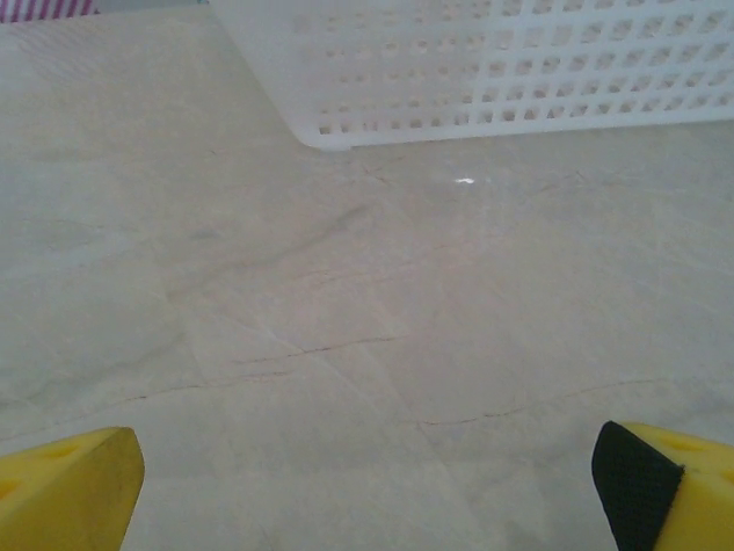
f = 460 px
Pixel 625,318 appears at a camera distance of 166 millimeters.
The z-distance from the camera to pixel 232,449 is 148 millimeters.
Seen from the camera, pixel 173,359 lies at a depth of 170 millimeters.
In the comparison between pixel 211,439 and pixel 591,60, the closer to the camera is pixel 211,439.
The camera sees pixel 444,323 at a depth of 171 millimeters.
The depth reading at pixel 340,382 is 159 millimeters.
